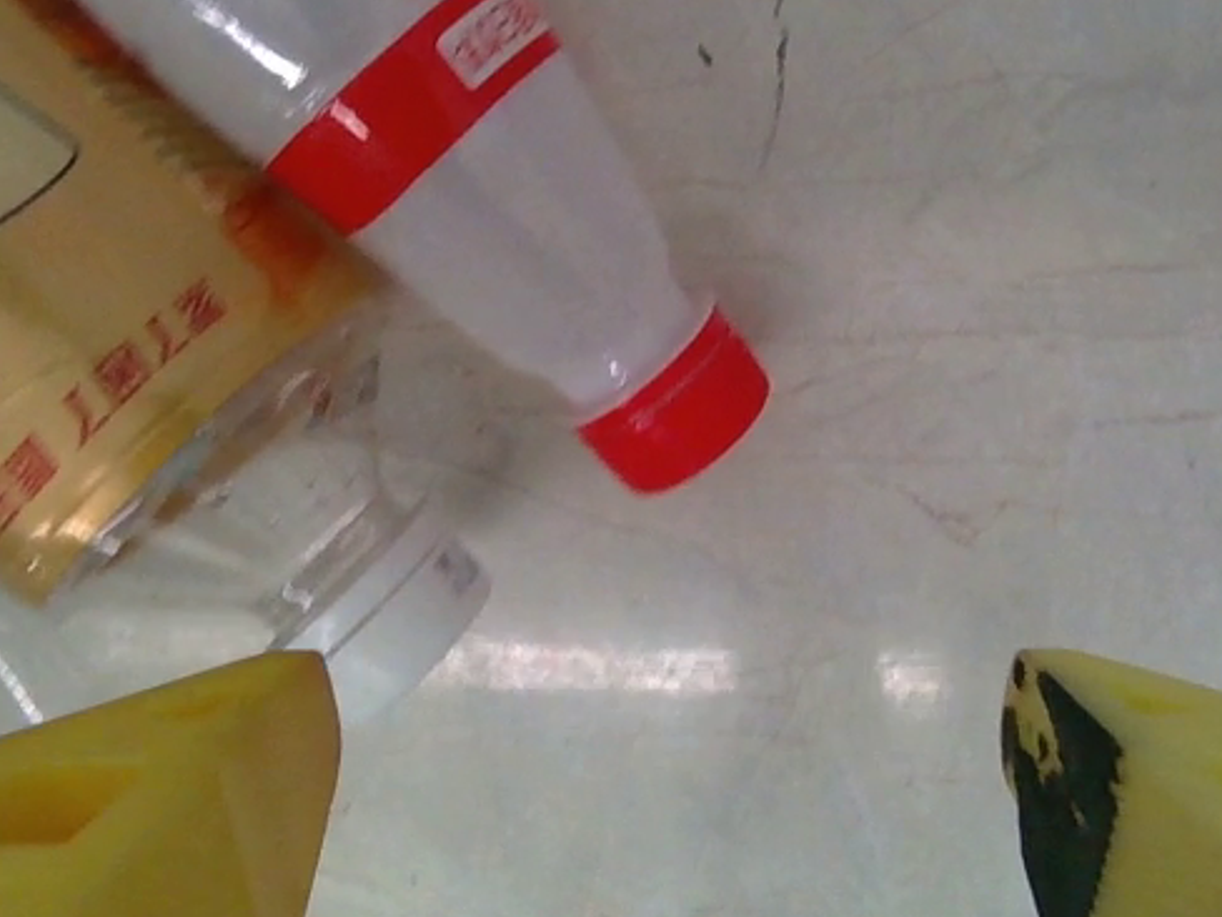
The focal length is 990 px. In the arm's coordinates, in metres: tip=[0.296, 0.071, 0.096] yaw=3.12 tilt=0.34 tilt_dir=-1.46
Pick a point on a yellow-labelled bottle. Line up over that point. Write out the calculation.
Yellow-labelled bottle: pixel (88, 326)
Spot straight below the gripper: (686, 470)
Gap right in the picture ≈ -0.071 m
Gap up in the picture ≈ 0.032 m
Picture right, in the arm's axes = (cos(yaw), sin(yaw)) = (cos(3.12), sin(3.12)) = (-1.000, 0.022)
Picture up, in the arm's axes = (-sin(yaw), cos(yaw)) = (-0.022, -1.000)
Move = gap right · picture right + gap up · picture up = -0.071 · (-1.000, 0.022) + 0.032 · (-0.022, -1.000) = (0.070, -0.034) m
Goal = tip + move = (0.296, 0.071) + (0.070, -0.034) = (0.366, 0.037) m
Distance to move = √(0.070² + (-0.034)²) = 0.078 m
Lined up to begin with (within 0.02 m)? 0.078 ≥ 0.02, so no
